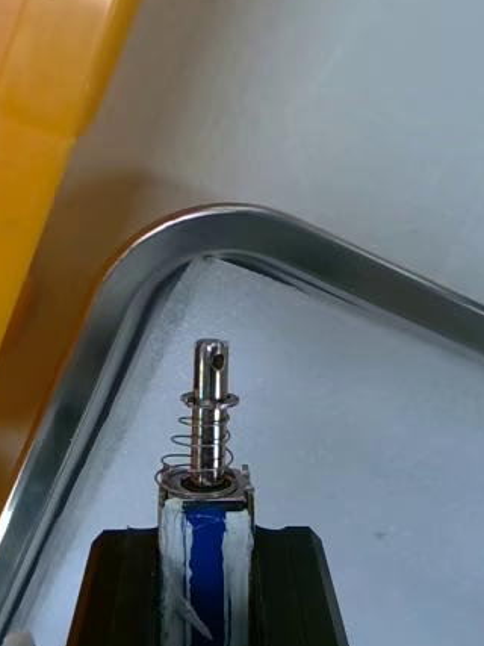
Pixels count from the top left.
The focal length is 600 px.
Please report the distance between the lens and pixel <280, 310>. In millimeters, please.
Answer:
Roughly 185 millimeters.
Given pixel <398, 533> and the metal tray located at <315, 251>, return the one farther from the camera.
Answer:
Pixel <398, 533>.
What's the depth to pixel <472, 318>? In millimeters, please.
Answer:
Roughly 159 millimeters.
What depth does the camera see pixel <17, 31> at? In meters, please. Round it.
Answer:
Roughly 0.10 meters.
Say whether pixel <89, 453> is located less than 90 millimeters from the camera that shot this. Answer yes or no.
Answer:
No.
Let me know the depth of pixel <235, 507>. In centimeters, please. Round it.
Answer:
Roughly 9 centimeters.
